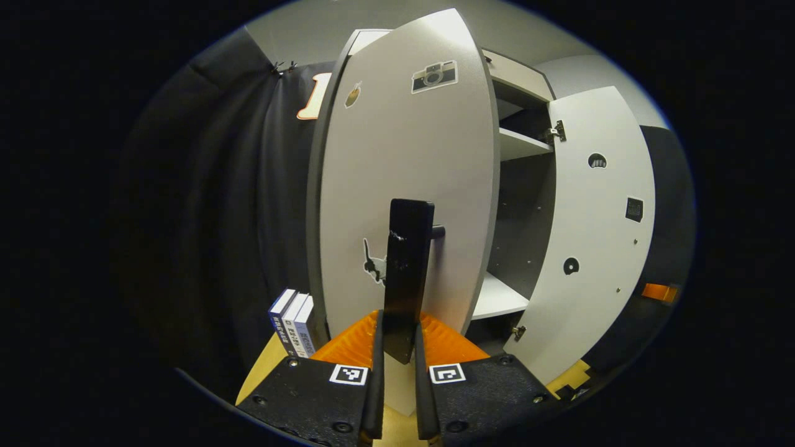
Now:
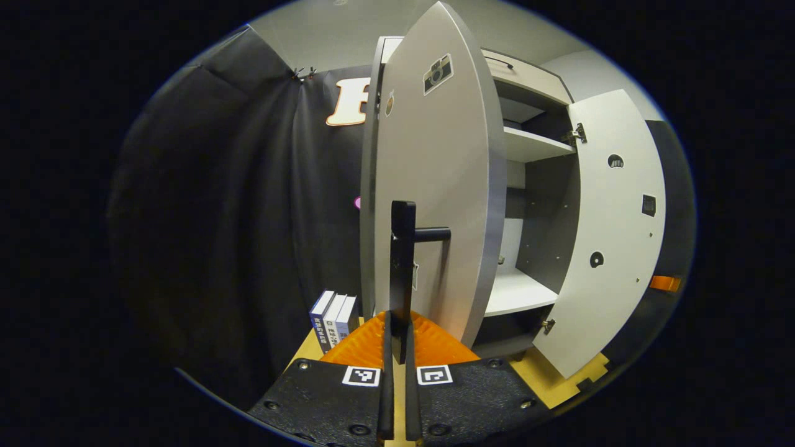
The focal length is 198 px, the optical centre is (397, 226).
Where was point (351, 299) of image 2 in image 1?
[311, 298]
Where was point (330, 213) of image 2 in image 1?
[295, 210]
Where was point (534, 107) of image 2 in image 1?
[514, 104]
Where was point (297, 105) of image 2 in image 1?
[271, 99]
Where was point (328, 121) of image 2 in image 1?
[298, 115]
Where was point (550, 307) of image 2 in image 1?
[520, 313]
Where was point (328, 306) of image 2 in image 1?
[288, 305]
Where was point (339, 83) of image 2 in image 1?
[316, 77]
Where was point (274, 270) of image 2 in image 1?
[239, 267]
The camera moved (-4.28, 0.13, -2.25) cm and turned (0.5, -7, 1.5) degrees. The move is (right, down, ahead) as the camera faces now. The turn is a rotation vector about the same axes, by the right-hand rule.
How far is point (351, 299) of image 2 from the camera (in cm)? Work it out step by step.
In image 1: (311, 298)
Lens distortion: too large to triangulate
Depth ≈ 57.7 cm
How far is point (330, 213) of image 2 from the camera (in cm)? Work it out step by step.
In image 1: (295, 210)
Lens distortion: too large to triangulate
Depth ≈ 75.4 cm
